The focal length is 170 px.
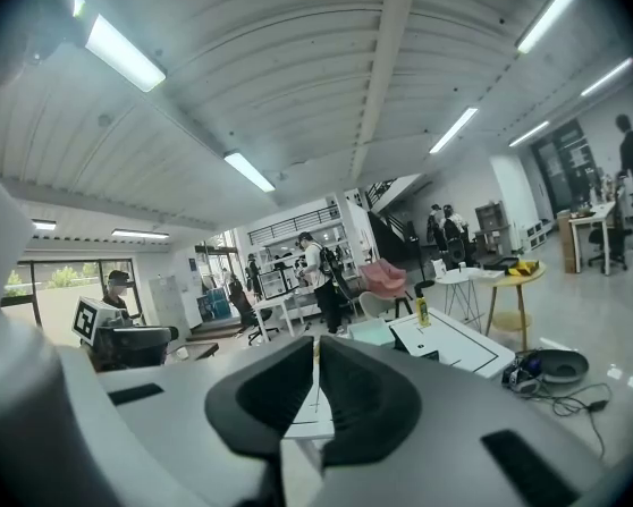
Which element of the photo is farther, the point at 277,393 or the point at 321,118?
the point at 321,118

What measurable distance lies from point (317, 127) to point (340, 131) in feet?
1.303

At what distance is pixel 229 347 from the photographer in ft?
9.514

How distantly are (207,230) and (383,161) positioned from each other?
4525 millimetres

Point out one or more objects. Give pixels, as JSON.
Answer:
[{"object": "pan", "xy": [558, 365]}]

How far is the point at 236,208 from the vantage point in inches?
143.11

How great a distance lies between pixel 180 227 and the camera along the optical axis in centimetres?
316.3

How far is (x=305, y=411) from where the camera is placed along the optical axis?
0.444 meters

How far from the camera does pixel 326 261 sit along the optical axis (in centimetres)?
245.5

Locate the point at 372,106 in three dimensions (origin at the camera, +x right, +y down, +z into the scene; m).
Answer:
(0.661, -1.738, 1.597)

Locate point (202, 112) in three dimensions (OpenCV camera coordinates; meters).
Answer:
(-1.108, -1.372, 1.200)

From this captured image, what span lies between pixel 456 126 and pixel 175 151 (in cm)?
368.6

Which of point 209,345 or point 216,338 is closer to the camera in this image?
point 209,345

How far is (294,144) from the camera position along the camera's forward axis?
2.226 meters

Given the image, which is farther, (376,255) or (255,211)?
(376,255)

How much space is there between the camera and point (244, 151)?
203.0 centimetres

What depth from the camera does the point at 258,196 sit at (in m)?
3.426

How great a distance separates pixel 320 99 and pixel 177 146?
1692 millimetres
